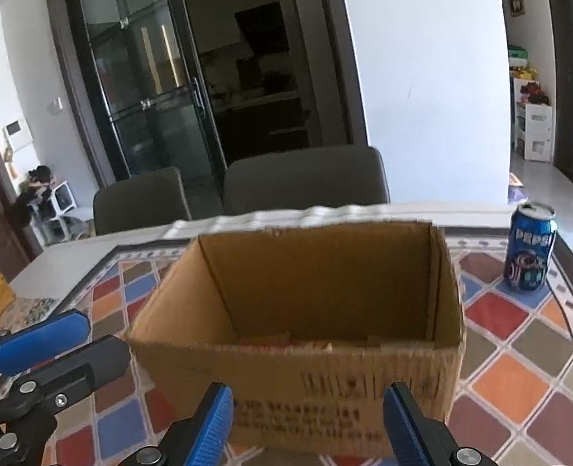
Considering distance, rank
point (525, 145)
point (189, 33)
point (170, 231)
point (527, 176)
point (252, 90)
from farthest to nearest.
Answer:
point (252, 90) → point (525, 145) → point (527, 176) → point (189, 33) → point (170, 231)

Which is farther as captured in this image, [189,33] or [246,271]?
[189,33]

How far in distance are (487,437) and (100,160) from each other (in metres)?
2.168

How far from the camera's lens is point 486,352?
30.9 cm

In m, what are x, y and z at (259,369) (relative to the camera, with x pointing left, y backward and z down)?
(0.017, -0.196, 0.081)

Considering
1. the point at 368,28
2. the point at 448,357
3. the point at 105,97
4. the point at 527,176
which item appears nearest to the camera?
the point at 448,357

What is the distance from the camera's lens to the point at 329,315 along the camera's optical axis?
0.353 m

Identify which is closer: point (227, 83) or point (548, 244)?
point (548, 244)

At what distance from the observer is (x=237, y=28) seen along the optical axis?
311.4 centimetres

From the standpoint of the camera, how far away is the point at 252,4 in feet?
9.572

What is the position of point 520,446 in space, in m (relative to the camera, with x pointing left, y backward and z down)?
(-0.206, -0.205, 0.176)

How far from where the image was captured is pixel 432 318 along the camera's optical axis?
0.291 meters

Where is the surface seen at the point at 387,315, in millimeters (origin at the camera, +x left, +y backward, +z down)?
(-103, -333, 83)

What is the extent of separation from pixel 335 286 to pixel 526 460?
24.9 cm

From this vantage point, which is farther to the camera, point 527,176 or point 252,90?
point 252,90

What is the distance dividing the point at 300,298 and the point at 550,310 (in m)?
0.316

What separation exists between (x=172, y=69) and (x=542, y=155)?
3.283 m

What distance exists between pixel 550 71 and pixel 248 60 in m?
2.996

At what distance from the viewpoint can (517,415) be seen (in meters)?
0.233

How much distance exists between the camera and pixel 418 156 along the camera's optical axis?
1322 millimetres

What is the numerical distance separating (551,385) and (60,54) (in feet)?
7.775

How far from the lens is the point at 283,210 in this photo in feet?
2.411

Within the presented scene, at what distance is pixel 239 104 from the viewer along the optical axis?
338.3cm
